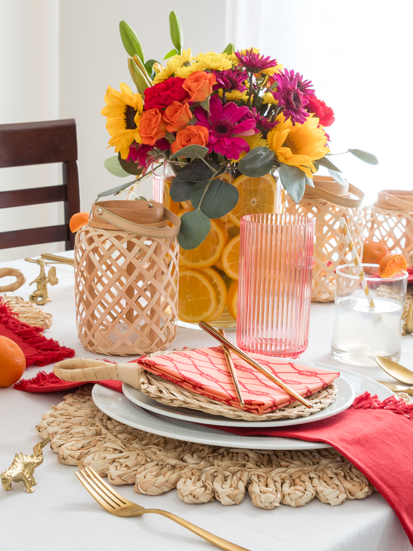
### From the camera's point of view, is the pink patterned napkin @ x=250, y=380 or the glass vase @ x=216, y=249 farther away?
The glass vase is the farther one.

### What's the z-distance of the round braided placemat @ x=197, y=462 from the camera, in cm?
77 cm, roughly.

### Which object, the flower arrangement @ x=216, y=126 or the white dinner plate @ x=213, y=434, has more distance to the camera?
the flower arrangement

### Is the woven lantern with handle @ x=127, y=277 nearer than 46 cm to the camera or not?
no

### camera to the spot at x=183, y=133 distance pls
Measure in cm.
The camera is 106 cm from the spot at x=183, y=133.

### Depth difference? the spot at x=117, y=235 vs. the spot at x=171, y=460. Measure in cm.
by 25 cm

